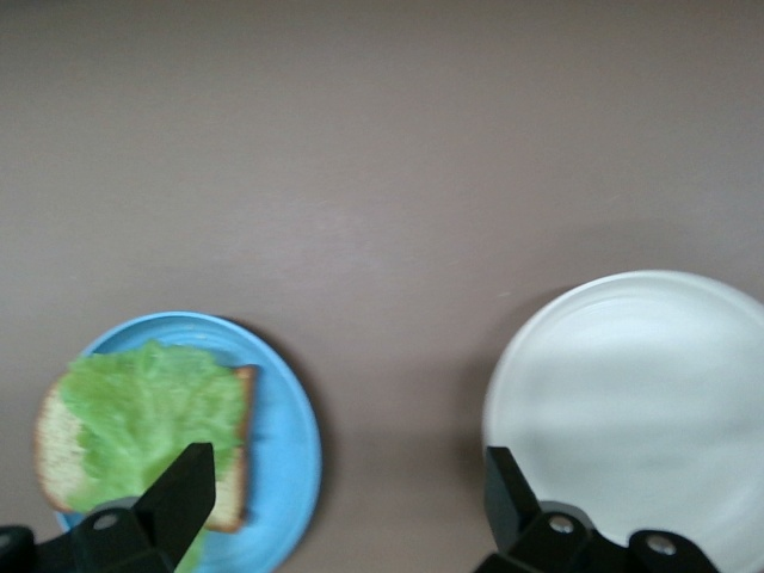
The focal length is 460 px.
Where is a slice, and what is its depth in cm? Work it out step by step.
Location: (123, 412)
Edge pixels: (37, 418), (247, 444)
Apparent span = sqrt((247 - 37)^2 + (444 - 418)^2) = 212 px
Actual span ≈ 14.1 cm
Depth = focal length * actual span / apparent span = 460 * 14.1 / 212 = 30.6 cm
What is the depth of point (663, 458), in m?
0.295
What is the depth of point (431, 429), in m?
0.320
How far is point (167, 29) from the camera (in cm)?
35.5
